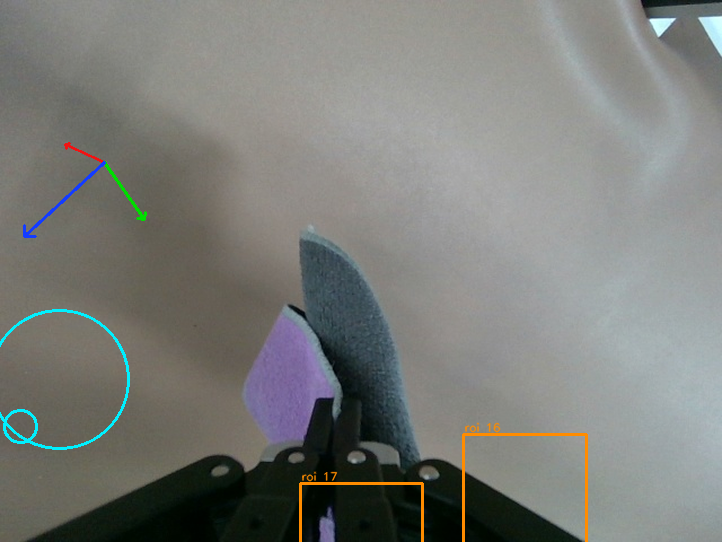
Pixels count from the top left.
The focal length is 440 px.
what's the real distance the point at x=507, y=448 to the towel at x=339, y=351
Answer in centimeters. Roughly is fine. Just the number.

52

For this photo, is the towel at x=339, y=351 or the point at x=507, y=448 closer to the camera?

towel at x=339, y=351

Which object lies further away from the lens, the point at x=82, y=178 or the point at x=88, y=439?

point at x=88, y=439

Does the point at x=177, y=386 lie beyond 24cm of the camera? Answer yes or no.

yes

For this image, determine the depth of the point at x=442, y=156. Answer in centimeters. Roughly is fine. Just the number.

39

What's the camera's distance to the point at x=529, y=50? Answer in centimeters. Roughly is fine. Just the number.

36

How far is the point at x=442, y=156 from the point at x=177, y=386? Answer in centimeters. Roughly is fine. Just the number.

33

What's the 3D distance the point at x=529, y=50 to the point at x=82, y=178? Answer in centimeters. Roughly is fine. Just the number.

37

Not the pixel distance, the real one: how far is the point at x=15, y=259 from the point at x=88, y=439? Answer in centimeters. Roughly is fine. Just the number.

20

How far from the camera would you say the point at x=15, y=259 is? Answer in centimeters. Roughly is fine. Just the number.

33

